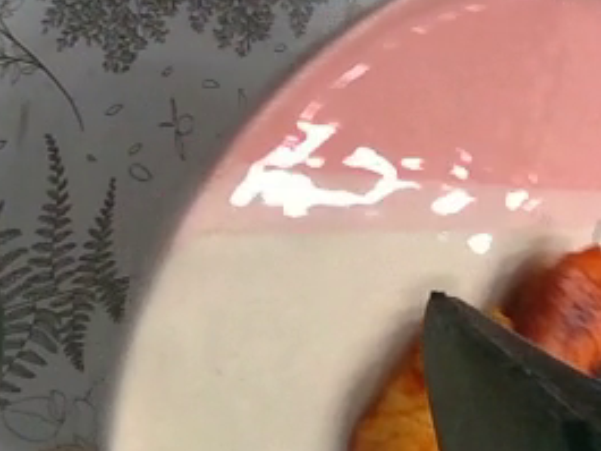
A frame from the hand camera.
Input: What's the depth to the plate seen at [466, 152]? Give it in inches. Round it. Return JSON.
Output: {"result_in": 8}
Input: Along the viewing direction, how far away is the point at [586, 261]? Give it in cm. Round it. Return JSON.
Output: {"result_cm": 24}
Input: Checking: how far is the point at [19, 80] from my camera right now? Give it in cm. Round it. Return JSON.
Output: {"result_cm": 22}
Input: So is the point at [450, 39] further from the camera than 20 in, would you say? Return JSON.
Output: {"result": false}
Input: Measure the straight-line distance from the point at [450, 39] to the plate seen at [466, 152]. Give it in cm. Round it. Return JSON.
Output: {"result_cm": 3}
